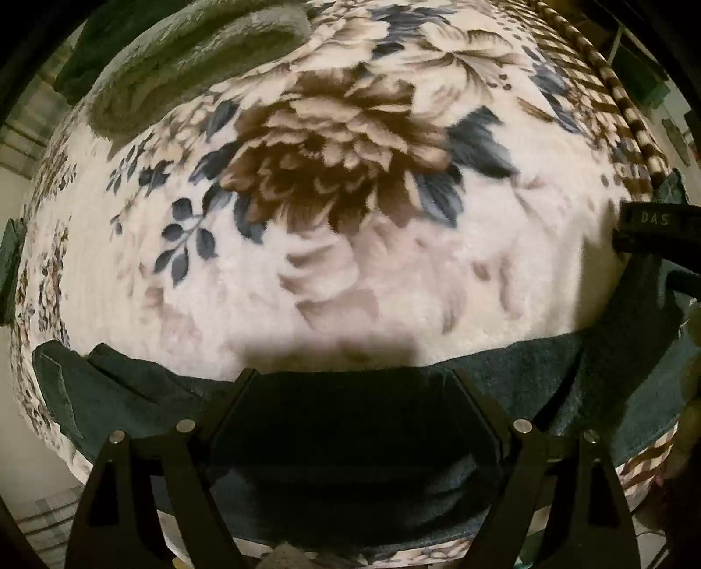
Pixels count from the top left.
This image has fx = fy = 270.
What's the depth to the floral blanket at pixel <351, 271>? Answer: Roughly 14.5cm.
What's the depth to the point at <281, 84>? Answer: Roughly 16.3cm.
What's the depth to the point at <413, 382>? Answer: Roughly 13.9cm.
What's the depth to the point at <214, 322>? Answer: Roughly 15.7cm.
What's the depth to the point at <331, 145>? Answer: Roughly 15.2cm.
What's the depth to the point at <356, 479>? Answer: Roughly 13.1cm.
The point at <448, 208> — depth? Answer: Roughly 13.8cm.
Can you tell how far the point at <506, 163> is from the camera? Answer: Roughly 13.3cm.
